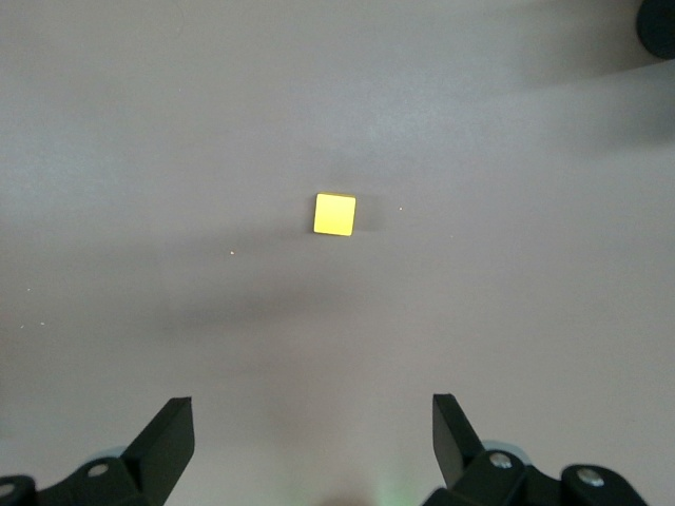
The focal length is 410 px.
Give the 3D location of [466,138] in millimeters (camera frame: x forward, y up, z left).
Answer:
(543, 155, -169)

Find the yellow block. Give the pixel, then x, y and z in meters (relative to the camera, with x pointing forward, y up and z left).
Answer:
(333,215), at (0.520, 0.050, 0.008)

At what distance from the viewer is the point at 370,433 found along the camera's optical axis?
64.0cm

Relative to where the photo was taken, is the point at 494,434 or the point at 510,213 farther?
the point at 494,434

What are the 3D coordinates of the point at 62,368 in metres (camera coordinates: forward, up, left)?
(0.626, -0.176, 0.430)

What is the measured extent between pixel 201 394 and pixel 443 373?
0.373m

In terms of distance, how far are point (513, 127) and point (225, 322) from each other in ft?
1.598

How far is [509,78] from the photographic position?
0.525m

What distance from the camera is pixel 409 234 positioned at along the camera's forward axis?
57.2 centimetres

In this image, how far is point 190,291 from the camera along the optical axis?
59.6cm

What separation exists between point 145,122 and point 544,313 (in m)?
0.622

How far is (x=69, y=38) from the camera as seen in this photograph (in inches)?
20.63

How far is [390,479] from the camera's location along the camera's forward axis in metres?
0.658

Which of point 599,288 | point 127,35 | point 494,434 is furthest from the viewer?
point 494,434

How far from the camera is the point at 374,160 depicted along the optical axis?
55.2 centimetres

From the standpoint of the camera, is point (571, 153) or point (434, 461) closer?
point (571, 153)

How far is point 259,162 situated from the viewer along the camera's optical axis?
0.555m

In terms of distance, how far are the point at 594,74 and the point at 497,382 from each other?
1.466ft
